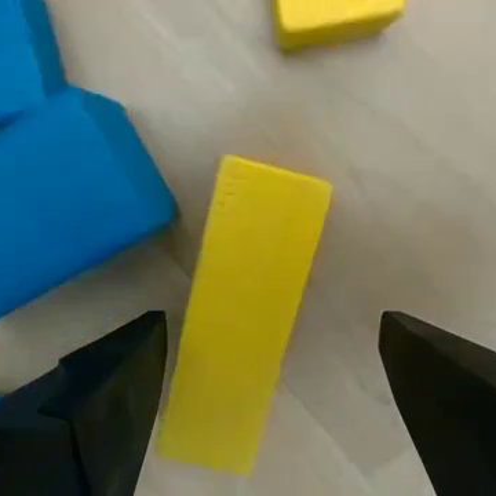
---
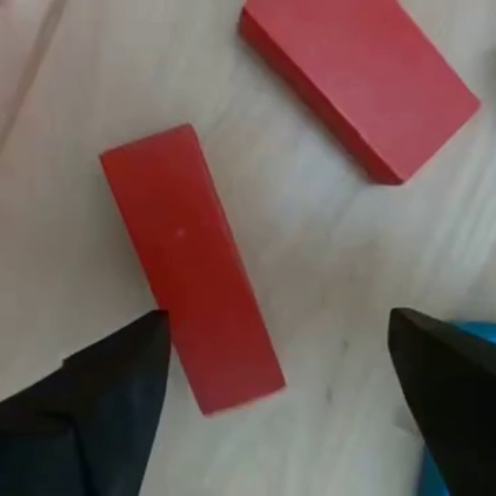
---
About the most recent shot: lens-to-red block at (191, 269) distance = 11 centimetres.
